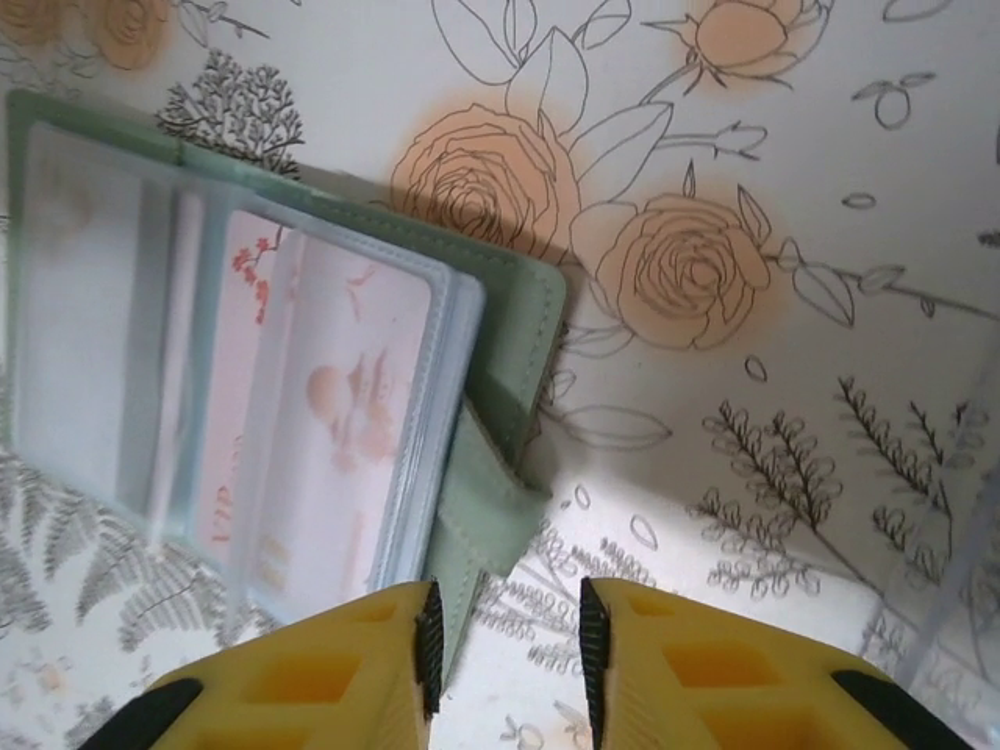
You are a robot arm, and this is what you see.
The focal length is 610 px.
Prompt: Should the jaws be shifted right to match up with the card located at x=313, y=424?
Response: no

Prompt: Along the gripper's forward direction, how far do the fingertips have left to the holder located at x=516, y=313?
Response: about 1.7 in

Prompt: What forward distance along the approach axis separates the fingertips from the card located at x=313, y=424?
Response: about 1.9 in

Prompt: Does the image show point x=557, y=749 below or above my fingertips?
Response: below

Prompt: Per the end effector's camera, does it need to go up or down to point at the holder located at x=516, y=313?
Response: up

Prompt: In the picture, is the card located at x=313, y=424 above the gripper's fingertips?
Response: yes

